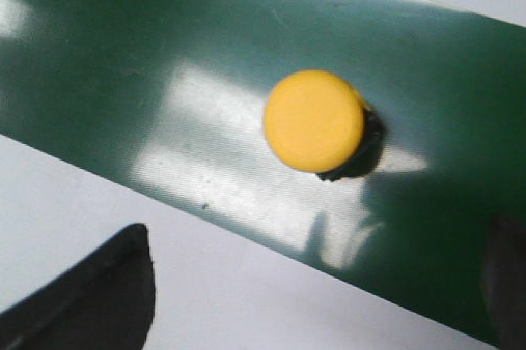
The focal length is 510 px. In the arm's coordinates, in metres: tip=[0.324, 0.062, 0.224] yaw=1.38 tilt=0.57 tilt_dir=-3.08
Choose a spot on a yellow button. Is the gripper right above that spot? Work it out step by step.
Yellow button: pixel (314, 111)
Where the gripper would land: (371, 236)
Offset right in the image ~ -0.004 m
Offset up in the image ~ 0.036 m
Image right, in the arm's axes = (cos(yaw), sin(yaw)) = (cos(1.38), sin(1.38)) = (0.190, 0.982)
Image up, in the arm's axes = (-sin(yaw), cos(yaw)) = (-0.982, 0.190)
Move = offset right * image right + offset up * image up = -0.004 * (0.190, 0.982) + 0.036 * (-0.982, 0.190) = (-0.036, 0.003) m
Target = tip + move = (0.324, 0.062) + (-0.036, 0.003) = (0.288, 0.065) m
Length of the move = sqrt((-0.036)**2 + 0.003**2) = 0.036 m
Lined up (within 0.02 m)? 0.036 >= 0.02, so no
